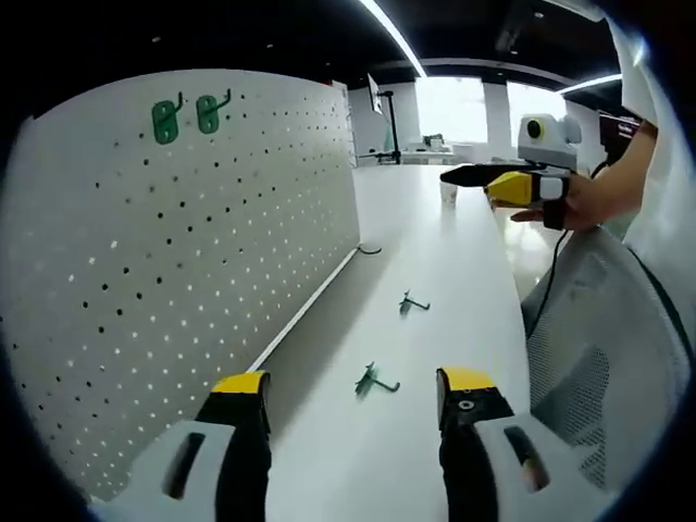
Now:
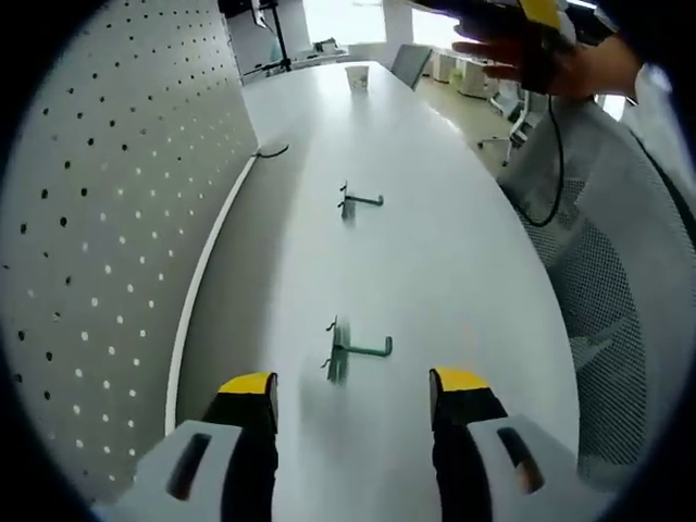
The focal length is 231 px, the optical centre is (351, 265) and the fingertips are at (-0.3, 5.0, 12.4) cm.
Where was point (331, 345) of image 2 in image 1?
[364, 374]
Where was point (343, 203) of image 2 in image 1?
[402, 303]
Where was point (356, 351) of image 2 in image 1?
[377, 383]
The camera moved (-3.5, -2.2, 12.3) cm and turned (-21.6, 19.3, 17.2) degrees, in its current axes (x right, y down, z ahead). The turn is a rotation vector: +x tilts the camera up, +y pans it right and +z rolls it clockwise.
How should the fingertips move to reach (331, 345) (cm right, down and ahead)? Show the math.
In image 1: (364, 374)
Lens distortion: too large to triangulate
Depth ≈ 13.6 cm
Right of the camera ≈ -1.2 cm
Down from the camera ≈ 4.9 cm
Offset = (right, down, depth) - fingertips = (-1.2, 4.9, 13.6) - (-0.3, 5.0, 12.4) = (-0.9, -0.1, 1.2) cm
Between the fingers? maybe
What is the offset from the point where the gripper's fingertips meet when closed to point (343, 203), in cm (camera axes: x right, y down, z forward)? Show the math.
In image 1: (402, 303)
Lens distortion: too large to triangulate
Depth ≈ 22.2 cm
Right of the camera = (x - centre x) · depth / focal length = (343 - 351) · 22.2 / 231 = -0.8 cm
Down from the camera = (y - centre y) · depth / focal length = (203 - 265) · 22.2 / 231 = -6.0 cm
Offset = (right, down, depth) - fingertips = (-0.8, -6.0, 22.2) - (-0.3, 5.0, 12.4) = (-0.5, -11.0, 9.8) cm
Between the fingers? no
